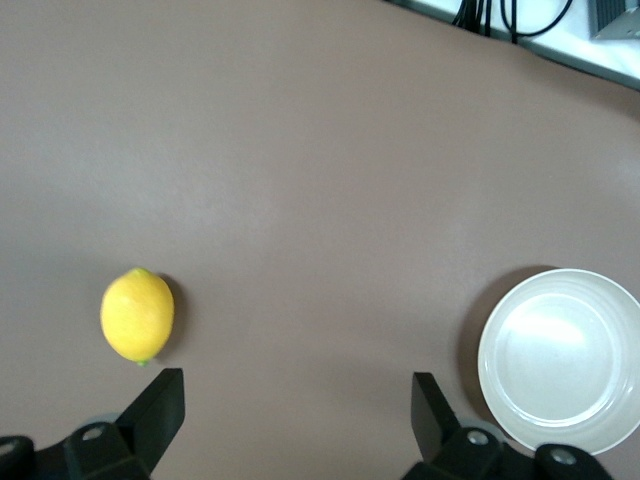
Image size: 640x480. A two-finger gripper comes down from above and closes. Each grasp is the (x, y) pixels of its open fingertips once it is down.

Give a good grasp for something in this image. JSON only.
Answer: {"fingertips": [[100, 321], [187, 302]]}

